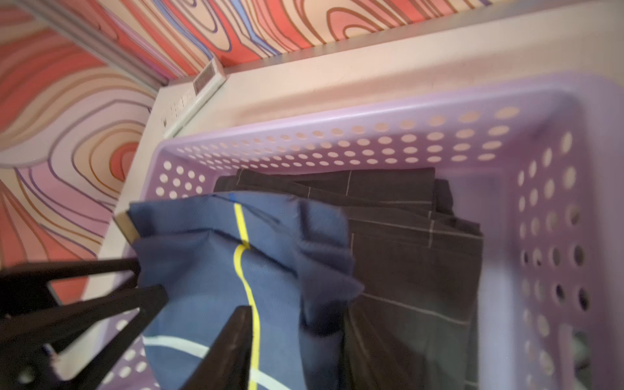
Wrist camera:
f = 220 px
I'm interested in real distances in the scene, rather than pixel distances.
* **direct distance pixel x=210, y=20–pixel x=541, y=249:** 43 cm
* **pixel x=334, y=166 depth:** 21 cm
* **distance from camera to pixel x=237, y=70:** 38 cm
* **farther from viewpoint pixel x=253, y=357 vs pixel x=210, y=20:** Pixel x=210, y=20
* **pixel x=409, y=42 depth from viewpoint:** 23 cm
